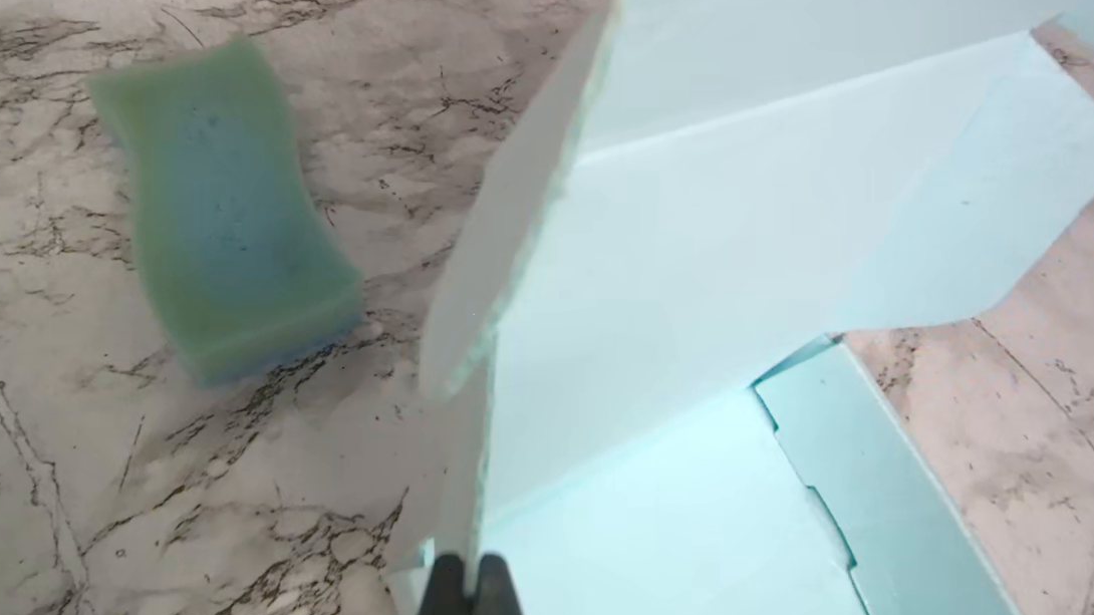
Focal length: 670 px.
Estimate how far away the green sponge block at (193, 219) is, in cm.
20.8
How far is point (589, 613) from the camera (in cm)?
19.0
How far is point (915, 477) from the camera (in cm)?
19.8
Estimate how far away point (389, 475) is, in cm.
22.0
